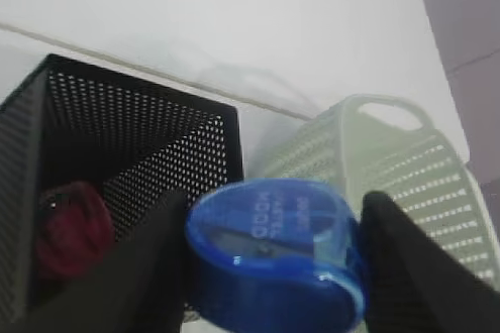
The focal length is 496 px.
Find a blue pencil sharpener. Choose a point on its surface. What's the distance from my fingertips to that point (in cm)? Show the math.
Where the fingertips would meet: at (274, 227), depth ≈ 12.0 cm
Blue pencil sharpener: at (275, 256), depth ≈ 9.1 cm
Ahead = object depth − fingertip depth = 9.1 − 12.0 = -2.9 cm
Right of the fingertips ≈ 0.0 cm
Down from the fingertips ≈ -0.2 cm
Straight-line distance = √(ahead² + right² + down²) = √((-2.9)² + 0.0² + (-0.2)²) = 2.9 cm
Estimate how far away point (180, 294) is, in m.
0.107
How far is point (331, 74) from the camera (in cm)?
46.4
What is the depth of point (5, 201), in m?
0.137
